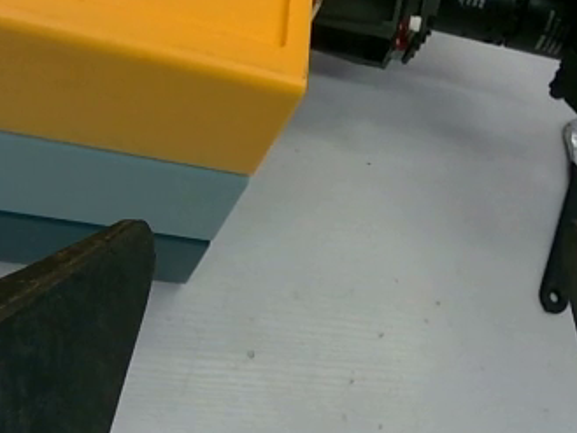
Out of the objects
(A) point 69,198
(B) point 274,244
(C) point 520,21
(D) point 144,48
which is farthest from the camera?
(B) point 274,244

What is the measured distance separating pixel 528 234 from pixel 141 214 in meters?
0.31

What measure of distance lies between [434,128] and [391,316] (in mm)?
155

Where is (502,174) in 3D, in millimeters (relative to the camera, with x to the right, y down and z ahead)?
(168, -33, 522)

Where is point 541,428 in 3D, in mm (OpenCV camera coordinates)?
(169, 142, 451)

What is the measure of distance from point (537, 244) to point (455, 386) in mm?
135

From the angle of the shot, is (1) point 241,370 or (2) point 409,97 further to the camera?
(2) point 409,97

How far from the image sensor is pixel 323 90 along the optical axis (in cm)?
50.2

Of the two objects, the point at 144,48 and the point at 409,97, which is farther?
the point at 409,97

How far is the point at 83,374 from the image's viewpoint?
0.12 metres

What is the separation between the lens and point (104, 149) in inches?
10.45

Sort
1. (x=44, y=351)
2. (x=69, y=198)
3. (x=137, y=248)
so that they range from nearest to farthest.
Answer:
(x=44, y=351), (x=137, y=248), (x=69, y=198)

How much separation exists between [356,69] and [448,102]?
80 millimetres

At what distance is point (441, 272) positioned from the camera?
47.4 centimetres

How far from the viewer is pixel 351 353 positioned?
0.43 m

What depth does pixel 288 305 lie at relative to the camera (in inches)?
17.11

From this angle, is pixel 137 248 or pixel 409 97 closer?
pixel 137 248

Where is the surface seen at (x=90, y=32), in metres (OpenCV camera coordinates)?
(-0.057, -0.054, 0.204)

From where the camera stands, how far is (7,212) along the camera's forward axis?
0.34 meters

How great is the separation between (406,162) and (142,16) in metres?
0.32

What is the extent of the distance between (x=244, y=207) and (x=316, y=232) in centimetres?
5.0

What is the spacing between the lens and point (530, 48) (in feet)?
1.35

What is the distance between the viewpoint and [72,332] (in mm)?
120
